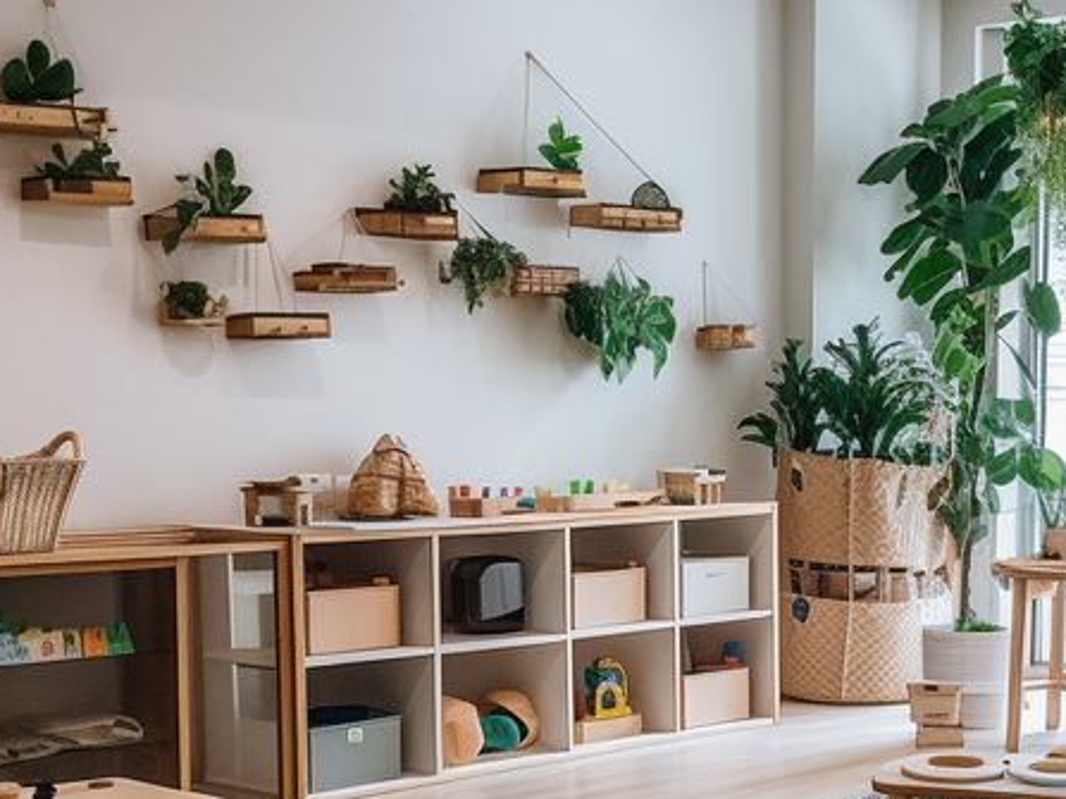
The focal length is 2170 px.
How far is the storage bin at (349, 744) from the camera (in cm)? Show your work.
Edges: (307, 749), (402, 749)
Actual span ≈ 27.9 cm
Span in the image = 402 − 307 = 95 px
Distance = focal length × actual span ÷ span in the image = 2170 × 27.9 ÷ 95 = 637.3 cm
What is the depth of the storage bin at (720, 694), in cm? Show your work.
Edges: (682, 698), (750, 698)
Actual span ≈ 23.7 cm
Span in the image = 750 − 682 = 68 px
Distance = focal length × actual span ÷ span in the image = 2170 × 23.7 ÷ 68 = 756.3 cm
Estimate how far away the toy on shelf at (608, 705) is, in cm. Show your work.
Edges: (607, 655), (607, 740)
Actual span ≈ 28.2 cm
Span in the image = 740 − 655 = 85 px
Distance = focal length × actual span ÷ span in the image = 2170 × 28.2 ÷ 85 = 719.9 cm
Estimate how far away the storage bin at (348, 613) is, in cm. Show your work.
Edges: (306, 618), (401, 618)
Actual span ≈ 27.6 cm
Span in the image = 401 − 306 = 95 px
Distance = focal length × actual span ÷ span in the image = 2170 × 27.6 ÷ 95 = 630.4 cm
